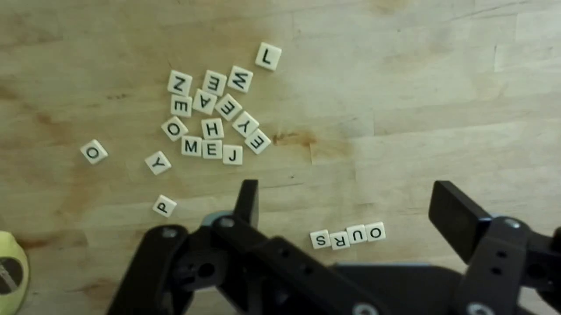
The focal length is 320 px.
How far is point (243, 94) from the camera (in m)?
0.291
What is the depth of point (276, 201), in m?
0.325
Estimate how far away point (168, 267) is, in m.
0.092
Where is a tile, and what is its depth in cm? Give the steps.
Position in the image: (94, 152)
Edges: (87, 143), (100, 160)
Apparent size = sqrt((100 - 87)^2 + (160 - 143)^2) = 21 px
Actual size ≈ 2.0 cm
Depth = focal length * actual size / apparent size = 320 * 2.0 / 21 = 30.5 cm
